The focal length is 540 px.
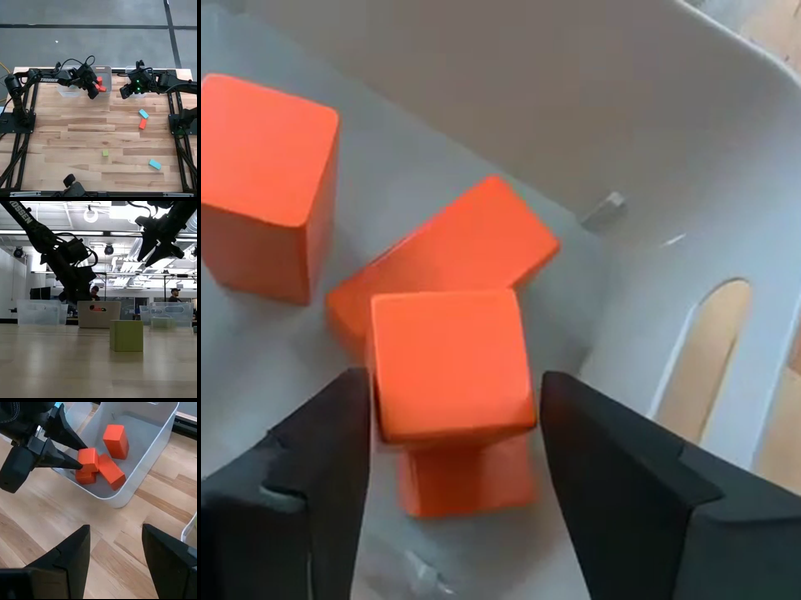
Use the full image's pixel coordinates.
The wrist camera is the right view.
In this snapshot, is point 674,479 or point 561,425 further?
point 561,425

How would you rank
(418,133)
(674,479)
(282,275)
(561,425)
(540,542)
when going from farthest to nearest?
(418,133) > (540,542) > (282,275) > (561,425) > (674,479)

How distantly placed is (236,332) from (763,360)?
0.430 ft

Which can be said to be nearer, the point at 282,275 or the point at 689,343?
the point at 282,275

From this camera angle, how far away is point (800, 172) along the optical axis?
12.8cm

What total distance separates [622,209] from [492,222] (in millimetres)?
55

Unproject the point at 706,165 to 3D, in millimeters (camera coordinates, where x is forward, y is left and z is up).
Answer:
(151, -53, 35)

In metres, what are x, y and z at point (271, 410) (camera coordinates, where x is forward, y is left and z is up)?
(0.145, 0.065, -0.031)

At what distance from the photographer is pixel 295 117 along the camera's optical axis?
0.108 meters

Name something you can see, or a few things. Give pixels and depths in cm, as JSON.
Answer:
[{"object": "red block", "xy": [450, 367], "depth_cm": 10.1}]

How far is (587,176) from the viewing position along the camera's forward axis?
0.177 m

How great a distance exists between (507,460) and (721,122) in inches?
3.86

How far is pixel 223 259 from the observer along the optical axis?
0.416 ft

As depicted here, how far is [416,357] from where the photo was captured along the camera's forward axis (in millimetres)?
100

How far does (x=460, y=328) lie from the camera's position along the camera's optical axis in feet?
0.337

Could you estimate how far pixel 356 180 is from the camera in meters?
0.171

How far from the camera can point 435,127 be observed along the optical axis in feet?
0.601
